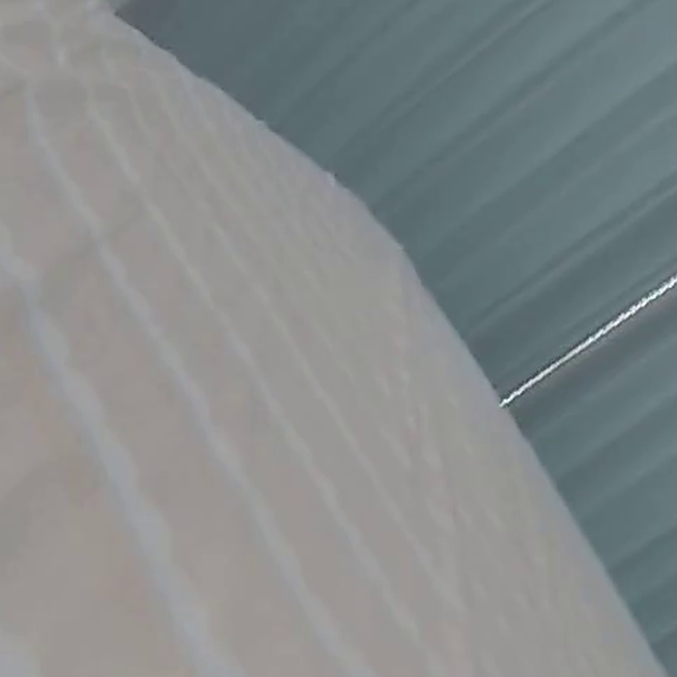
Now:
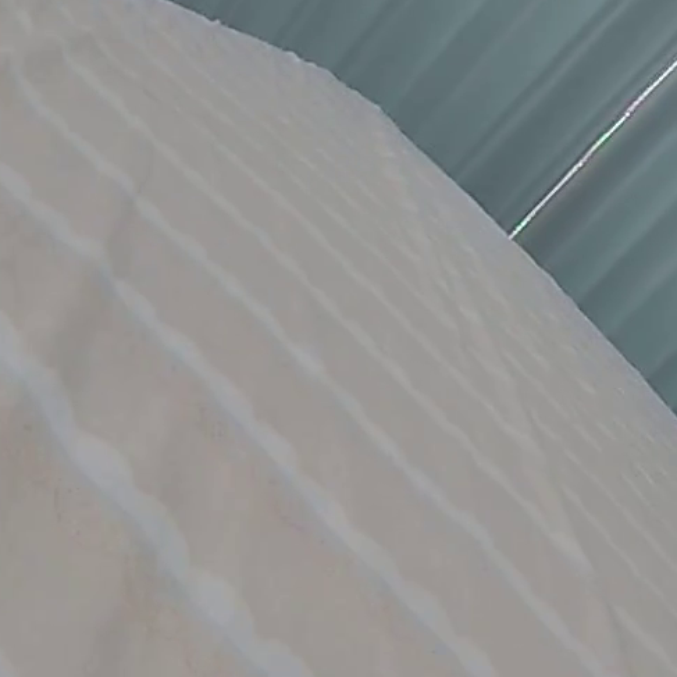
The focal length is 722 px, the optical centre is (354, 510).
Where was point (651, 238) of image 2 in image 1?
[640, 431]
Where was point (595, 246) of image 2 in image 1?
[583, 429]
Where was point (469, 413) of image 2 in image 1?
[396, 552]
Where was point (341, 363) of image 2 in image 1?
[265, 464]
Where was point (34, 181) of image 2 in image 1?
out of view
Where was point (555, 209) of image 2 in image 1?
[551, 384]
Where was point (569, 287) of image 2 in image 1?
[548, 461]
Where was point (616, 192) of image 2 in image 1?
[615, 380]
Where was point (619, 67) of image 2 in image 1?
[642, 260]
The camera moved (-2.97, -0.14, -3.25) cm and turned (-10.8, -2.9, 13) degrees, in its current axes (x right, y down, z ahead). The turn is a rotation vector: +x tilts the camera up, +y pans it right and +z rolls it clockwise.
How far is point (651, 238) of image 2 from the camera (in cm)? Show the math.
In image 1: (640, 431)
Lens distortion: too large to triangulate
Estimated depth ~ 134.5 cm
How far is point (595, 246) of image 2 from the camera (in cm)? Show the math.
In image 1: (583, 429)
Lens distortion: too large to triangulate
Estimated depth ~ 139.3 cm
